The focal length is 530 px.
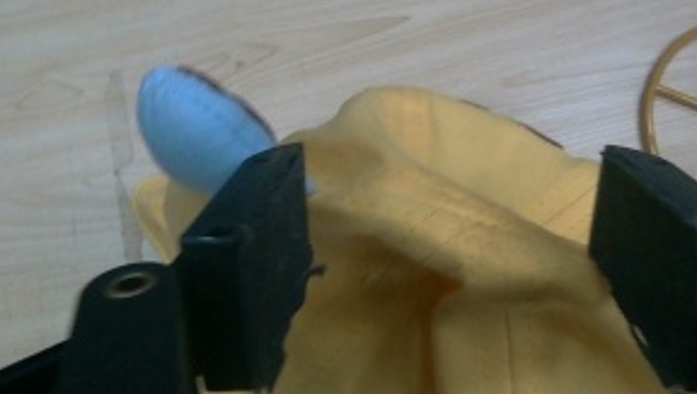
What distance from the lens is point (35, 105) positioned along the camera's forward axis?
0.28m

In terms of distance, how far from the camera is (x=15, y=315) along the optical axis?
9.40 inches

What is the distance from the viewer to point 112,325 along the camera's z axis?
6.5 cm

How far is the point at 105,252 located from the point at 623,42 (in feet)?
0.91

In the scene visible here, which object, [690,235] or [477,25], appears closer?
[690,235]

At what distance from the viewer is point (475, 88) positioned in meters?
0.26

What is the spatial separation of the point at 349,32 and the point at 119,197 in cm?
14.0

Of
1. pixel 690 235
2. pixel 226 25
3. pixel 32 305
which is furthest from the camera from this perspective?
pixel 226 25

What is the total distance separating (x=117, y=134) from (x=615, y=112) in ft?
0.81

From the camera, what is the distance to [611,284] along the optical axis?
9.0 centimetres

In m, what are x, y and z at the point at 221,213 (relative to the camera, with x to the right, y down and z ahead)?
(-0.018, 0.002, 0.078)

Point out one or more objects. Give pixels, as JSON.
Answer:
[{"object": "raised fabric", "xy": [461, 204]}, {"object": "white tag", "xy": [194, 126]}]

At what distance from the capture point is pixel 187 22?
0.29 meters

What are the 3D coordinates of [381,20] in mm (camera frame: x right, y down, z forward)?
(18, -96, 280)

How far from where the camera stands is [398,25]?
0.28 m

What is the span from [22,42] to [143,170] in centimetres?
10.5

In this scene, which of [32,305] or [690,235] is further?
[32,305]

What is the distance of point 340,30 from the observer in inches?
11.02
